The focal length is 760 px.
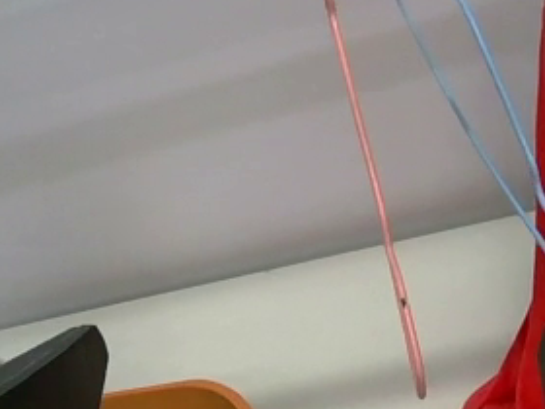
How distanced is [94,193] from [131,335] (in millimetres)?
175

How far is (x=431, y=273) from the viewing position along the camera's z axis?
857 millimetres

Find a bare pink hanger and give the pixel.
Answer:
[361, 131]

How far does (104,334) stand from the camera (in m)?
0.94

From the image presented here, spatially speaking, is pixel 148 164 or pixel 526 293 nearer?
pixel 526 293

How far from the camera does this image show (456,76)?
84.0cm

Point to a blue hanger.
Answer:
(518,170)

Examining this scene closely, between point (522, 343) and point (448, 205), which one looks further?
point (448, 205)

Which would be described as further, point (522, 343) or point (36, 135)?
point (36, 135)

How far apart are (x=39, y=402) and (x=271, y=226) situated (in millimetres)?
825

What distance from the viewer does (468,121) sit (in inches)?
34.16

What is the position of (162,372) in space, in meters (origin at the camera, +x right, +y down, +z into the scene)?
(-0.121, 0.188, 0.845)

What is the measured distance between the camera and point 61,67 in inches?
33.05

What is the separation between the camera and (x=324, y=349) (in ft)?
2.64

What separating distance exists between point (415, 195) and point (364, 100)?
14.2 centimetres

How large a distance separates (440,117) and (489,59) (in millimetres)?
85

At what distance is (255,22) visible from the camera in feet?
2.66

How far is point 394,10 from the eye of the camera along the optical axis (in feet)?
2.64

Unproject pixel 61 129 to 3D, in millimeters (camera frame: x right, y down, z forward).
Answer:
(-236, -83, 878)
